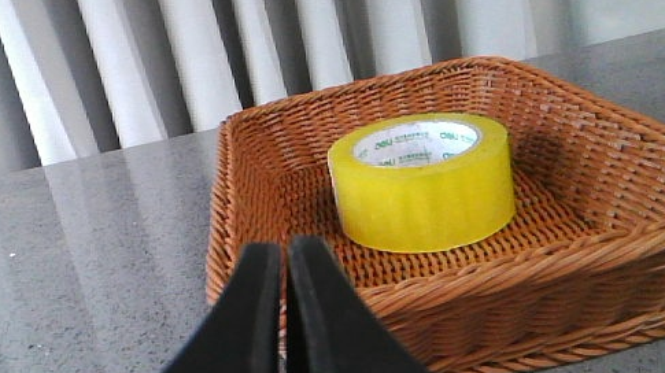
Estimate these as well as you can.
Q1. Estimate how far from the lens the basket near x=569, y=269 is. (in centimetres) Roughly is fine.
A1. Depth: 26 cm.

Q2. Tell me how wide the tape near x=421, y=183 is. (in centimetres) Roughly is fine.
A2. 11 cm or so.

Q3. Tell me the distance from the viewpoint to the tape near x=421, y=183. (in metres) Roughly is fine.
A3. Approximately 0.38 m.

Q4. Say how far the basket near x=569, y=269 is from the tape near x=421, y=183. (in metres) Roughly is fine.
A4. I'd say 0.13 m.

